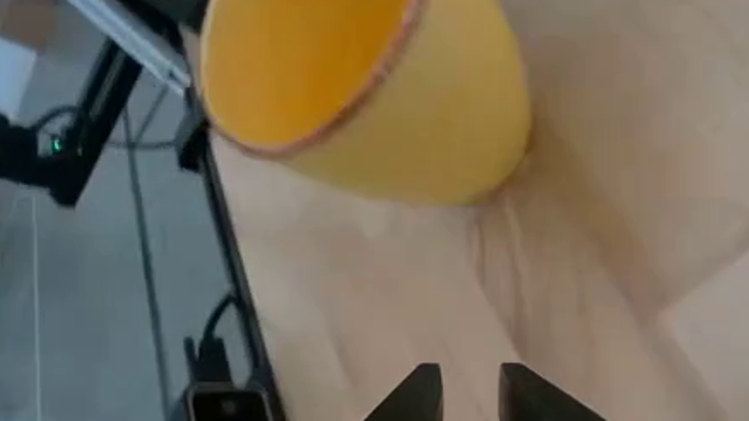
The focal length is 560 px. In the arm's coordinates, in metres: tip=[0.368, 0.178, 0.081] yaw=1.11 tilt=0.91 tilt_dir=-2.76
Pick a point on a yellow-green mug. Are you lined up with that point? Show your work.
Yellow-green mug: at (378, 134)
Going straight down, the gripper lands at: (665, 390)
Error right in the picture: about -0.041 m
Error up in the picture: about 0.070 m
Picture right, in the arm's axes = (cos(yaw), sin(yaw)) = (cos(1.11), sin(1.11)) = (0.445, 0.896)
Picture up, in the arm's axes = (-sin(yaw), cos(yaw)) = (-0.896, 0.445)
Move = error right * picture right + error up * picture up = -0.041 * (0.445, 0.896) + 0.070 * (-0.896, 0.445) = (-0.081, -0.006) m
Goal = tip + move = (0.368, 0.178) + (-0.081, -0.006) = (0.287, 0.172) m
Distance to move = sqrt((-0.081)^2 + (-0.006)^2) = 0.081 m
Lined up (within 0.02 m)? 0.081 >= 0.02, so no
